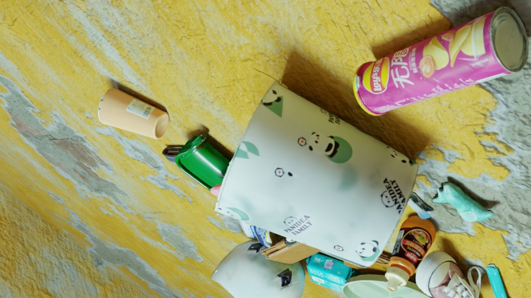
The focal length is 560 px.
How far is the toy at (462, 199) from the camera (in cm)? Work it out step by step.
Edge pixels: (438, 188), (488, 218)
True size parallel to the image plane ~ 9.6 cm
Size in pixels = sqrt((488 - 438)**2 + (218 - 188)**2) = 58 px
Depth = focal length * true size / size in pixels = 560 * 9.6 / 58 = 92.7 cm
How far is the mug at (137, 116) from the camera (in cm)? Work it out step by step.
Edge pixels: (100, 101), (165, 132)
True size parallel to the image plane ~ 14.8 cm
Size in pixels = sqrt((165 - 100)**2 + (132 - 101)**2) = 72 px
Depth = focal length * true size / size in pixels = 560 * 14.8 / 72 = 115.1 cm
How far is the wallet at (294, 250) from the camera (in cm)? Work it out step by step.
Edge pixels: (261, 252), (319, 251)
True size parallel to the image plane ~ 13.2 cm
Size in pixels = sqrt((319 - 261)**2 + (252 - 251)**2) = 58 px
Depth = focal length * true size / size in pixels = 560 * 13.2 / 58 = 127.4 cm
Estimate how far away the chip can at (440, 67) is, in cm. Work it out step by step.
Edge pixels: (356, 100), (526, 31)
True size parallel to the image plane ~ 21.7 cm
Size in pixels = sqrt((526 - 356)**2 + (100 - 31)**2) = 183 px
Depth = focal length * true size / size in pixels = 560 * 21.7 / 183 = 66.4 cm
